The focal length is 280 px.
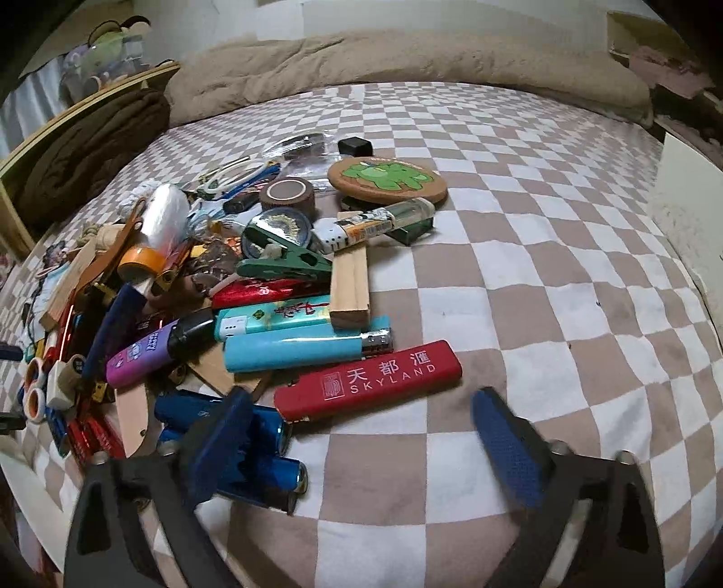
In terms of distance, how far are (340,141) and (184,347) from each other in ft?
0.842

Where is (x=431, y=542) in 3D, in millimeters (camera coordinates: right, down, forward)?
(24, 82, 72)

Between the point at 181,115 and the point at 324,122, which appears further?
the point at 181,115

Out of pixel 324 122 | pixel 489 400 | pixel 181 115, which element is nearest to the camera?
pixel 489 400

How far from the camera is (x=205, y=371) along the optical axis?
0.131 m

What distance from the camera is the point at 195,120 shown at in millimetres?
679

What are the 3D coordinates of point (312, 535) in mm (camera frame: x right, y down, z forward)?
(-19, 83, 78)

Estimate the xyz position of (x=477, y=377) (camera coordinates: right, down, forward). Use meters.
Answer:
(0.050, 0.029, 0.112)

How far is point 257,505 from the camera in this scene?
0.086 metres

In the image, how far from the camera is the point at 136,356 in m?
0.117

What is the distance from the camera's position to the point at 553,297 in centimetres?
13.3

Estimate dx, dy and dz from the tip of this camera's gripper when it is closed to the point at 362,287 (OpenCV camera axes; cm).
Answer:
(-0.2, -4.8, 0.0)

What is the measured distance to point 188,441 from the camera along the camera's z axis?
0.225 ft

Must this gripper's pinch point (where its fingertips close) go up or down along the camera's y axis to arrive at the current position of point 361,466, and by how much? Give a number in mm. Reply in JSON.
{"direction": "down", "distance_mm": 23}

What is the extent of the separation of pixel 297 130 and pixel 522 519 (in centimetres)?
52.8

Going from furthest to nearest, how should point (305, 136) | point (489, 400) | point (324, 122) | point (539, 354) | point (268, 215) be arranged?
point (324, 122)
point (305, 136)
point (268, 215)
point (539, 354)
point (489, 400)

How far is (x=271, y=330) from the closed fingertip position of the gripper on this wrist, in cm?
5.4

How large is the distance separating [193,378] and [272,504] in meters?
0.087

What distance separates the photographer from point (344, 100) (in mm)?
506

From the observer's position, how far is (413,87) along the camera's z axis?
1.884 ft

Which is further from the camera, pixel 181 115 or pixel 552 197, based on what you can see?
pixel 181 115

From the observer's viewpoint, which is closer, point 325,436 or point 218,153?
point 325,436

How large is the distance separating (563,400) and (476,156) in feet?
0.894

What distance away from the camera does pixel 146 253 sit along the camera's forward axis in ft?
0.504

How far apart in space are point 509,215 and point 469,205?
0.033 m

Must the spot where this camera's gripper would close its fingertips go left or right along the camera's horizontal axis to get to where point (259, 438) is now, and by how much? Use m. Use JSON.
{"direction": "left", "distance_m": 0.045}

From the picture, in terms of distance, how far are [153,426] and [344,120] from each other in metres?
0.483
